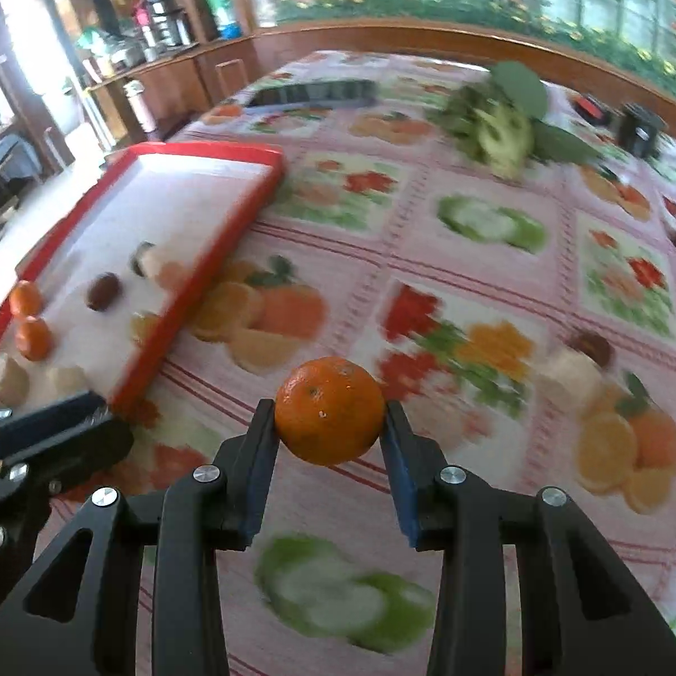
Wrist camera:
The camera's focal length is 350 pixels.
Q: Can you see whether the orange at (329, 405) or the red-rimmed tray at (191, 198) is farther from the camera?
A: The red-rimmed tray.
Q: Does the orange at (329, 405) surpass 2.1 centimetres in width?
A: yes
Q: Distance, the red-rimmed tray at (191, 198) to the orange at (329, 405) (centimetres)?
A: About 25.4 centimetres apart.
